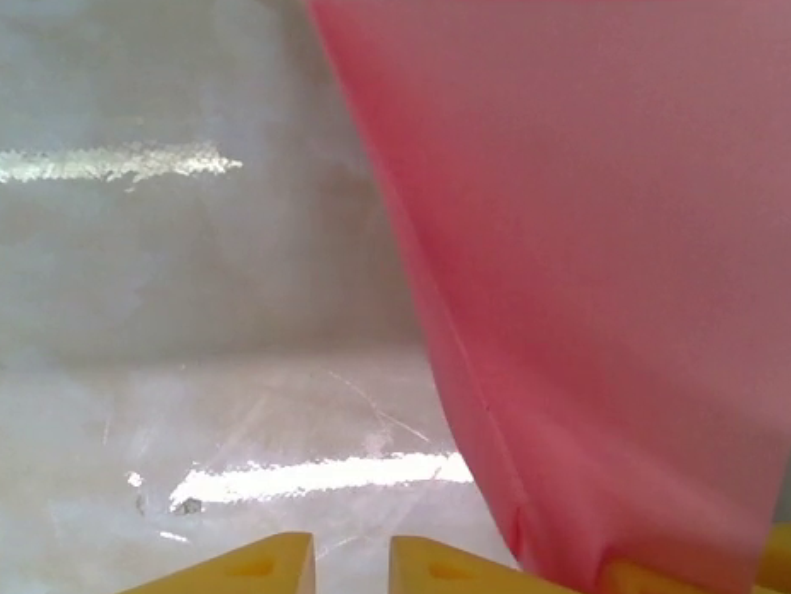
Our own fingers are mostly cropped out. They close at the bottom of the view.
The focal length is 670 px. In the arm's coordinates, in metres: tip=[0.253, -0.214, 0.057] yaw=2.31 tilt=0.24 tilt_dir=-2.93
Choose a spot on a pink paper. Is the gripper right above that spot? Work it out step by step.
Pink paper: pixel (623, 169)
Going straight down, the gripper lands at: (326, 431)
Offset right in the picture ≈ 0.056 m
Offset up in the picture ≈ 0.054 m
Picture right, in the arm's axes = (cos(yaw), sin(yaw)) = (cos(2.31), sin(2.31)) = (-0.674, 0.739)
Picture up, in the arm's axes = (-sin(yaw), cos(yaw)) = (-0.739, -0.674)
Move = offset right × picture right + offset up × picture up = 0.056 × (-0.674, 0.739) + 0.054 × (-0.739, -0.674) = (-0.078, 0.005) m
New position = tip + move = (0.253, -0.214) + (-0.078, 0.005) = (0.175, -0.209) m
Distance to move = √((-0.078)² + 0.005²) = 0.078 m
Lined up (within 0.02 m)? 0.078 ≥ 0.02, so no
